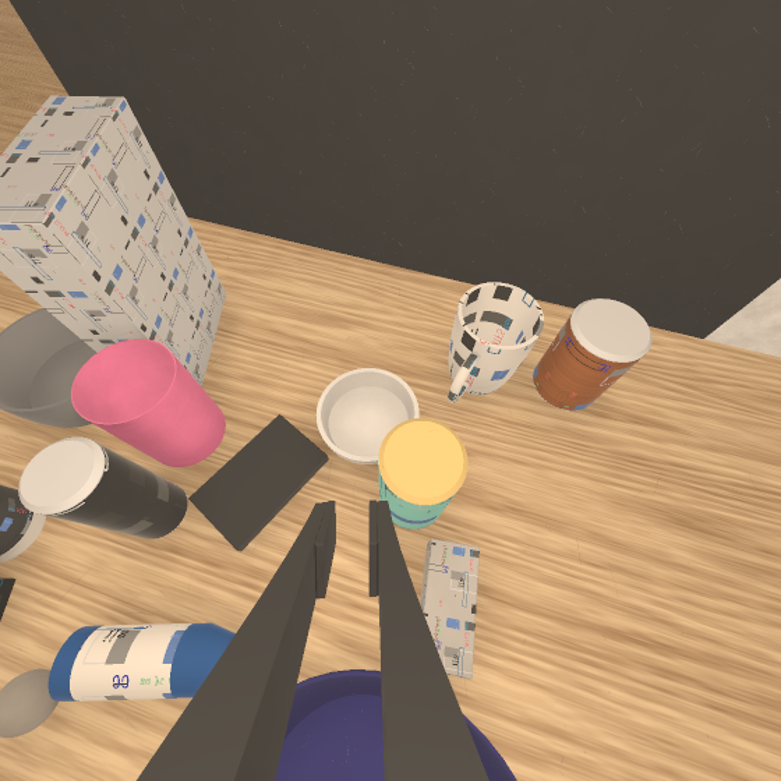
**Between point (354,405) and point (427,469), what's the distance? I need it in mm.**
171 mm

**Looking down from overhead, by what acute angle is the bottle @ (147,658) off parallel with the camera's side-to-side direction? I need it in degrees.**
1°

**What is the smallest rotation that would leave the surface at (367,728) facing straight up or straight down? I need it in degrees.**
0°

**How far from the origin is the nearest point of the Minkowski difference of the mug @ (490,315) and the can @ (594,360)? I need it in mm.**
23 mm

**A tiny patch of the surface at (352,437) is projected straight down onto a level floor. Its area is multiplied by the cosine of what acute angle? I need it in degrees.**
0°

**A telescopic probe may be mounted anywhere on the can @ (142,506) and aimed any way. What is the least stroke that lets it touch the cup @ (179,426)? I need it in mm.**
17 mm

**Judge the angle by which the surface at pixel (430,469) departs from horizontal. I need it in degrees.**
0°

